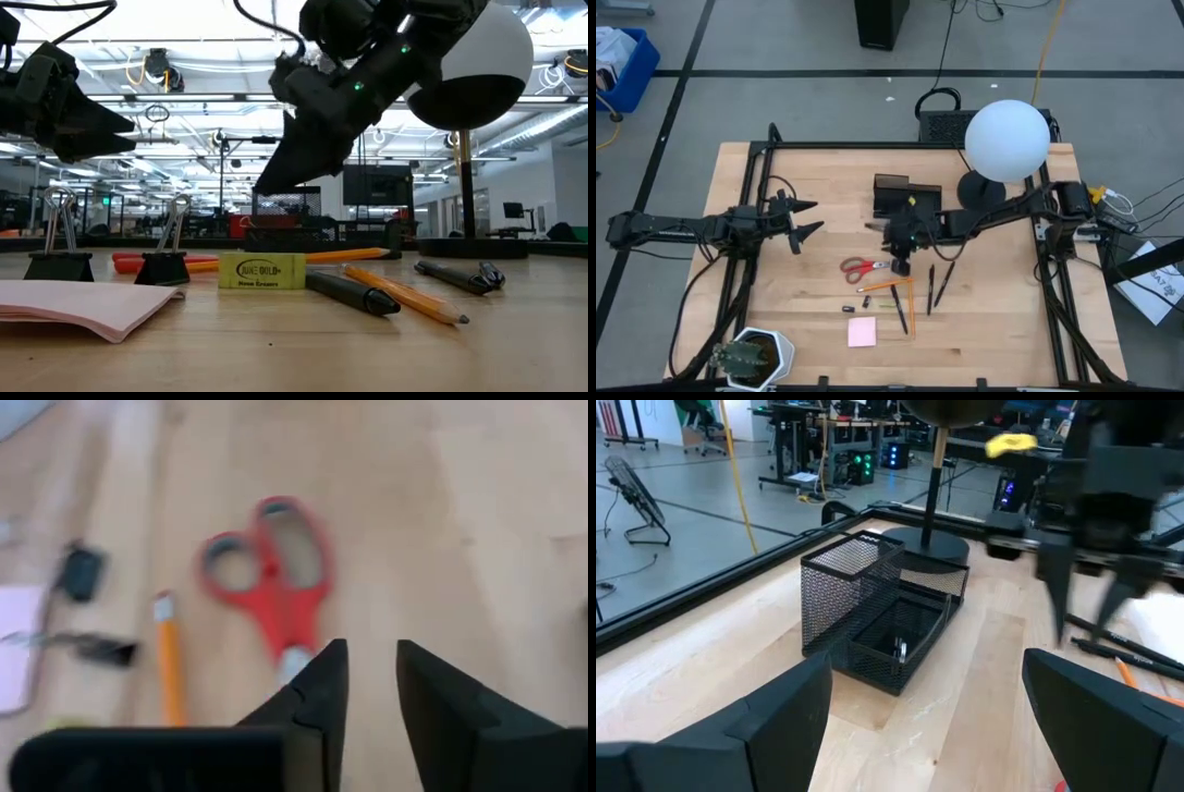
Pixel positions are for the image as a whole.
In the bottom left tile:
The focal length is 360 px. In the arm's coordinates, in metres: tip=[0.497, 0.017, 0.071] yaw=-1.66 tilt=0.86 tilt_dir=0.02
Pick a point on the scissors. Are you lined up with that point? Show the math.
Scissors: at (269, 580)
Going straight down, the gripper lands at: (376, 702)
Gap right in the picture ≈ -0.056 m
Gap up in the picture ≈ 0.065 m
Picture right, in the arm's axes = (cos(yaw), sin(yaw)) = (cos(-1.66), sin(-1.66)) = (-0.089, -0.996)
Picture up, in the arm's axes = (-sin(yaw), cos(yaw)) = (0.996, -0.089)
Move = gap right · picture right + gap up · picture up = -0.056 · (-0.089, -0.996) + 0.065 · (0.996, -0.089) = (0.070, 0.050) m
Target = tip + move = (0.497, 0.017) + (0.070, 0.050) = (0.567, 0.067) m
Length of the move = √(0.070² + 0.050²) = 0.086 m
Lined up (within 0.02 m)? 0.086 ≥ 0.02, so no
